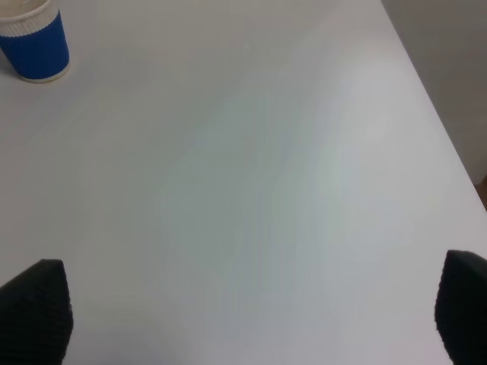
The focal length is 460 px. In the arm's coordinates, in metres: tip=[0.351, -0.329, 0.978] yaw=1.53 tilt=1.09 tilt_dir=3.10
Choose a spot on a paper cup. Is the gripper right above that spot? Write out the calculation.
Paper cup: pixel (33, 42)
Where the gripper would land: below the image
Gap right in the image ≈ -0.211 m
Gap up in the image ≈ 0.355 m
Image right, in the arm's axes = (cos(yaw), sin(yaw)) = (cos(1.53), sin(1.53)) = (0.041, 0.999)
Image up, in the arm's axes = (-sin(yaw), cos(yaw)) = (-0.999, 0.041)
Move = gap right × image right + gap up × image up = -0.211 × (0.041, 0.999) + 0.355 × (-0.999, 0.041) = (-0.363, -0.196) m
Target = tip + move = (0.351, -0.329) + (-0.363, -0.196) = (-0.012, -0.525) m
Length of the move = √((-0.363)² + (-0.196)²) = 0.413 m
Lined up (within 0.02 m)? 0.413 ≥ 0.02, so no
